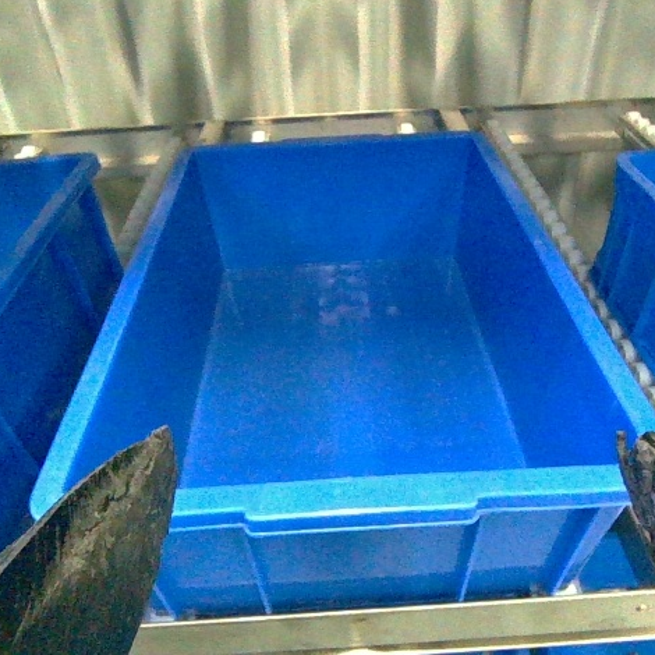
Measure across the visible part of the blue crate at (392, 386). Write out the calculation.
Actual size ≈ 35.4 cm
Edges: (78, 388), (619, 357)
Size in pixels = √((619 − 78)² + (388 − 357)²) = 542 px
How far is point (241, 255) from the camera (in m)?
0.757
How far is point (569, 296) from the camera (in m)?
0.409
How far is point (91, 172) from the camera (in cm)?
62.1
